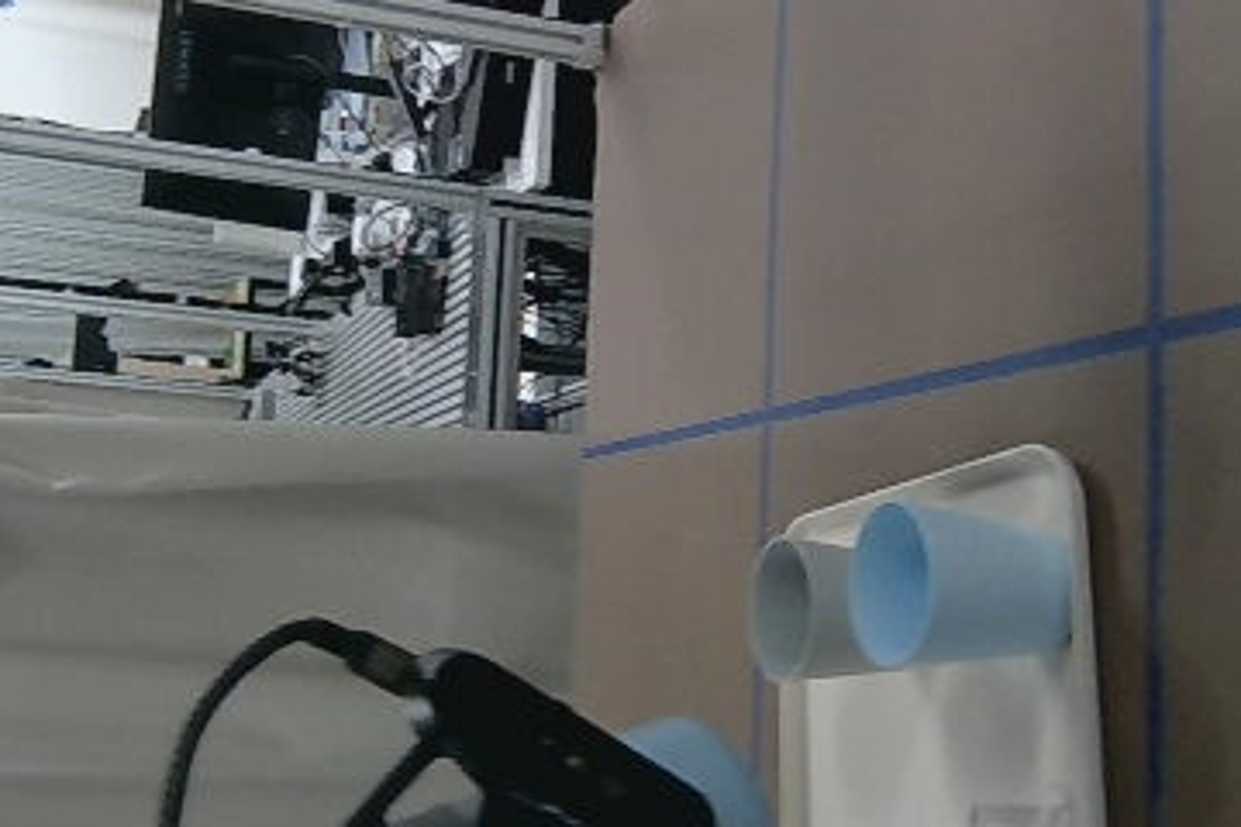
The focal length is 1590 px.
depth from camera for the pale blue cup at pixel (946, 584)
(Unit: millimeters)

around 703 millimeters

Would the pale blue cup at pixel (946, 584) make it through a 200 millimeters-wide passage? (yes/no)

yes

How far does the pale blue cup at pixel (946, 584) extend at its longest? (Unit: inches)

around 4.0 inches

